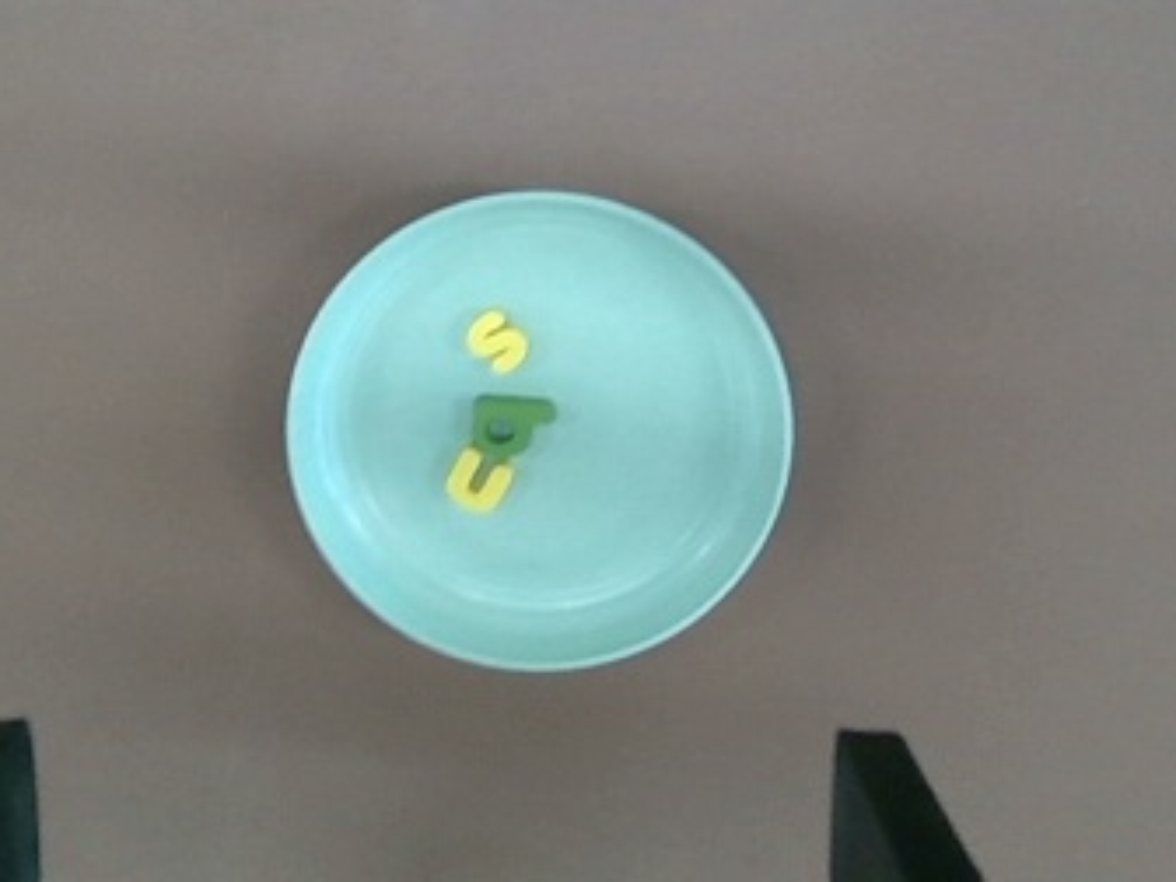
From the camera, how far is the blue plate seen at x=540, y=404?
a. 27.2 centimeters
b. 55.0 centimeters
b
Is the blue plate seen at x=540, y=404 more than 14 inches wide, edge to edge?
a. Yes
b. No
b
